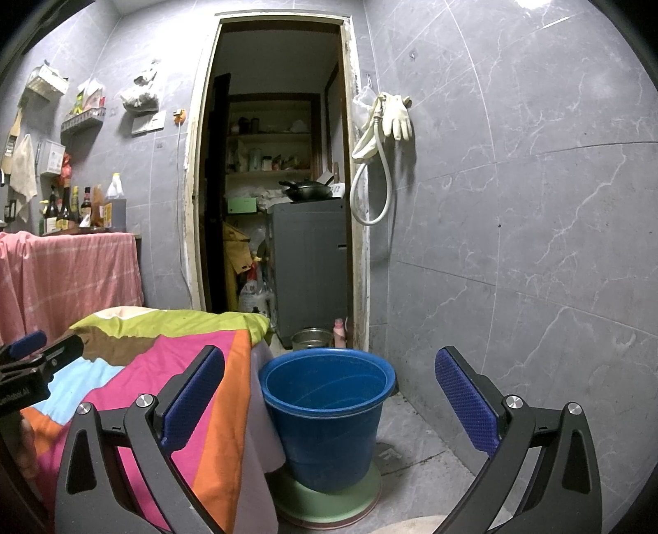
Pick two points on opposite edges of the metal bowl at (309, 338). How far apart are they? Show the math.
Real size ≈ 22.7 cm
Edge pixels: (291, 340), (333, 335)
Size in the image = √((333 - 291)² + (340 - 335)²) = 42 px
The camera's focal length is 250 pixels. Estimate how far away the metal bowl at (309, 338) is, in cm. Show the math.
Depth = focal length × real size / size in the image = 250 × 22.7 / 42 = 135.1 cm
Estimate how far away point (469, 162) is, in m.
0.54
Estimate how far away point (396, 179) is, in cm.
94.5
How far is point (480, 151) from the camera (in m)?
0.50
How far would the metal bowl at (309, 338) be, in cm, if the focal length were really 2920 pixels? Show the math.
Depth = focal length × real size / size in the image = 2920 × 22.7 / 42 = 1578.2 cm
